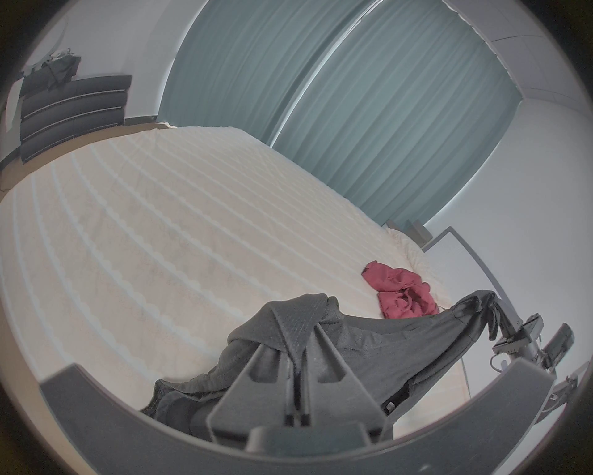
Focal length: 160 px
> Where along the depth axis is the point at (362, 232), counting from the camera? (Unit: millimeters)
About 877 mm.
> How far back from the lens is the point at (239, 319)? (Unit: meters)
About 0.244 m.
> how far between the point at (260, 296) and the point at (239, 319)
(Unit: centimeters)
About 6.5 cm.
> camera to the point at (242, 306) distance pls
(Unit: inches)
About 10.4 in.
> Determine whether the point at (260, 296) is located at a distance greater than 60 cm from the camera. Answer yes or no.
No.
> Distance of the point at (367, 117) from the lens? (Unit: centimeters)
About 107.5 cm.
